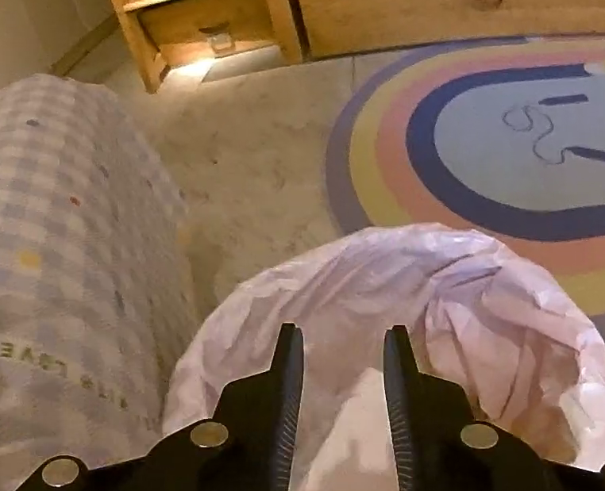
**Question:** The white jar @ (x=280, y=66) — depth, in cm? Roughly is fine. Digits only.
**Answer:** No white jar in this image

**Question:** Point to a pink bag, then give the depth in cm.
**Answer:** (x=415, y=286), 37 cm

**Question:** What depth would a depth sensor at the camera report for the blue-white checked cloth @ (x=50, y=239), in cm? Roughly is fine. Digits only.
**Answer:** 26

